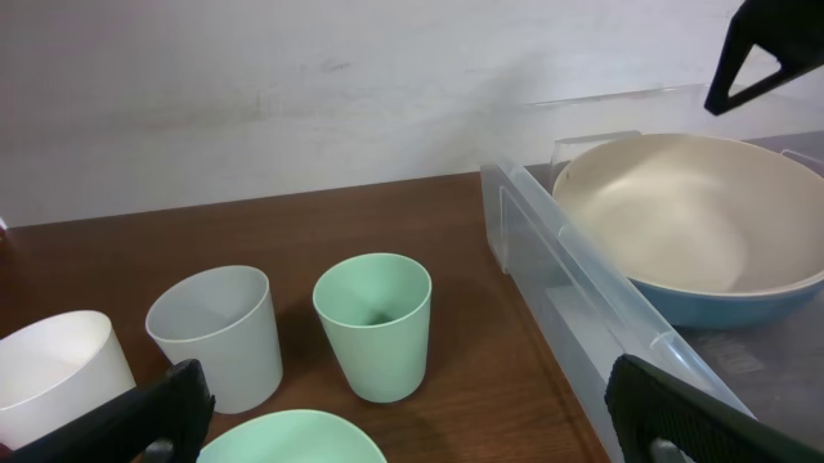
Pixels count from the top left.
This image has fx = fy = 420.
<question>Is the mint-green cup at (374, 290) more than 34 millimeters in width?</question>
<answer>yes</answer>
